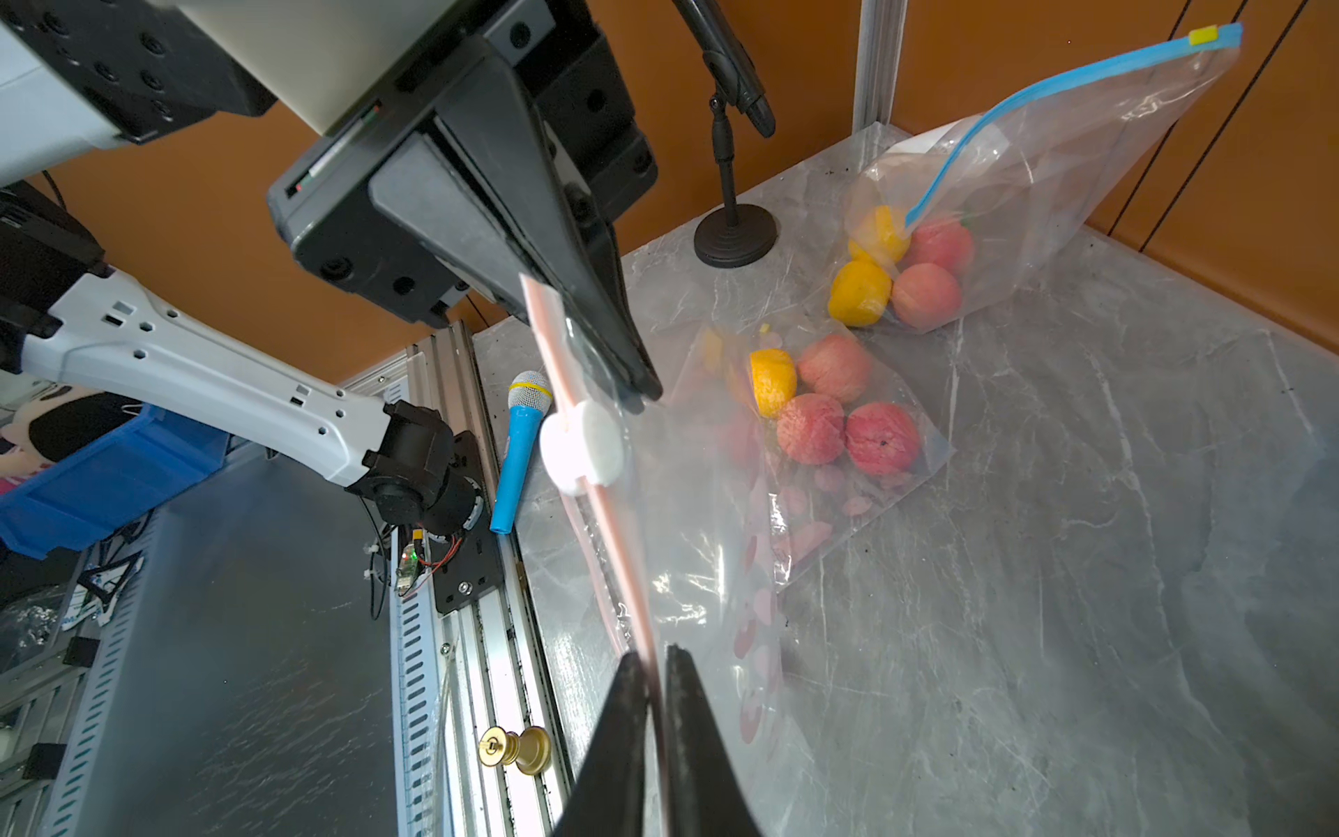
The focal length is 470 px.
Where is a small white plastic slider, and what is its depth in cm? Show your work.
Pixel: (579, 434)
Edge pixels: (543, 461), (621, 433)
Size in pixels = sqrt((621 - 543)^2 + (461 - 433)^2) = 83 px
Real size: about 1.5 cm
Distance from the camera = focal length * real size / size in pixels = 470 * 1.5 / 83 = 8.5 cm
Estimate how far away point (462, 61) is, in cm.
11.2
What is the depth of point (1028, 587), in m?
0.358
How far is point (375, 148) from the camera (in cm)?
11.3
